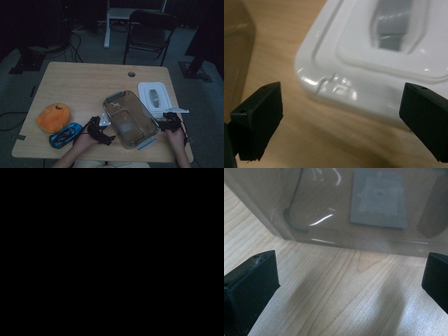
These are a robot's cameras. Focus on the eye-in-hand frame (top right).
**Question:** From this vantage point, how far off is the spot at pixel column 374, row 115? Answer in a sentence.
**Answer:** The distance between the lens and the spot at pixel column 374, row 115 is 5 inches.

**Question:** Is the white plastic lid near column 403, row 57 or is the spot at pixel column 426, row 123 the farther one from the camera? Answer in a sentence.
**Answer:** Of the pair the white plastic lid near column 403, row 57 and the spot at pixel column 426, row 123, the one farther out is the white plastic lid near column 403, row 57.

**Question:** Camera-to-spot at pixel column 439, row 45 range? Answer in a sentence.
**Answer:** The spot at pixel column 439, row 45 has a depth from the camera of 6 inches.

**Question:** How far from the camera would you say the spot at pixel column 411, row 149 is? Answer in a sentence.
**Answer:** The spot at pixel column 411, row 149 appears at a camera distance of 4 inches.

**Question:** The spot at pixel column 376, row 66 — depth? Answer in a sentence.
**Answer:** The estimated depth of the spot at pixel column 376, row 66 from the camera is 5 inches.

**Question:** I want to know how far the spot at pixel column 348, row 116 is from the camera. Answer in a sentence.
**Answer:** The spot at pixel column 348, row 116 appears at a camera distance of 5 inches.

